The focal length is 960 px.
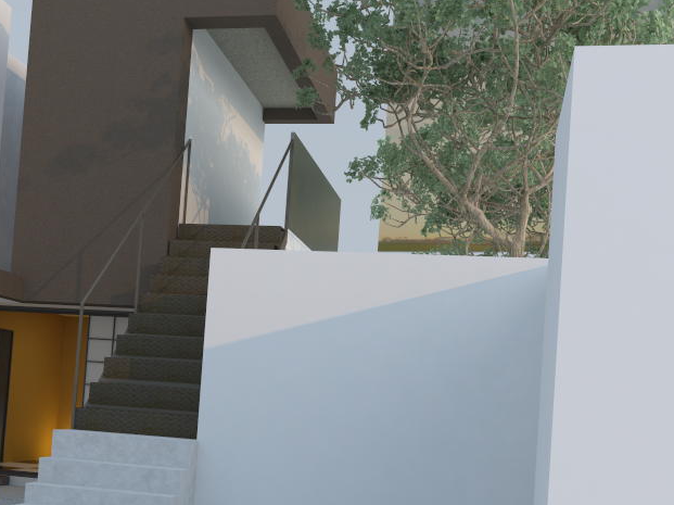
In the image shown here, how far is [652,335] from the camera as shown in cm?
303

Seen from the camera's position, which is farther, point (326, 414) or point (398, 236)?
point (398, 236)

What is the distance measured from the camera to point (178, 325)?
343 inches

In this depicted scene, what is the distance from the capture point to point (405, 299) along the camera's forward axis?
723 cm

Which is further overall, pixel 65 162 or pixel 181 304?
pixel 65 162

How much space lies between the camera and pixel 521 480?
6867 mm

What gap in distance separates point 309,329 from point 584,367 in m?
4.38

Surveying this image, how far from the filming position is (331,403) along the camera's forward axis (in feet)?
23.6

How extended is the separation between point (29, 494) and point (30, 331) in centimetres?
605

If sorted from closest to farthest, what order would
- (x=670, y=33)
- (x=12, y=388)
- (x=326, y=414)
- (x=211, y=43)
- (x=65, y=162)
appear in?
(x=326, y=414)
(x=670, y=33)
(x=65, y=162)
(x=211, y=43)
(x=12, y=388)

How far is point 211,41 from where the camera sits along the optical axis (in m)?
11.2

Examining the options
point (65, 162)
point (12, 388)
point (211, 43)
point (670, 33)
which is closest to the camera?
point (670, 33)

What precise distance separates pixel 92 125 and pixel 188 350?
124 inches

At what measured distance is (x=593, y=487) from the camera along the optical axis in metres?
2.97

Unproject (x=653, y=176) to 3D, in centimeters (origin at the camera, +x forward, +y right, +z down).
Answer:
(311, 98, -23)

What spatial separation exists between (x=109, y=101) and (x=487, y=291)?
16.6 ft

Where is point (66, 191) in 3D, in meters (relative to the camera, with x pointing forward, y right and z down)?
(10.16, -2.87, -0.65)

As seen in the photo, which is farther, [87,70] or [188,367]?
[87,70]

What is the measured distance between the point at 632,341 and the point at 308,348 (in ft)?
14.5

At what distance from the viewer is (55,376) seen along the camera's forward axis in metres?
13.3

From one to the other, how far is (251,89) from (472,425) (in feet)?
23.5

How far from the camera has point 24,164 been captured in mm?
10290

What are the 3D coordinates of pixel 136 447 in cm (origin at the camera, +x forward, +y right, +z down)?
(720, -155, 150)
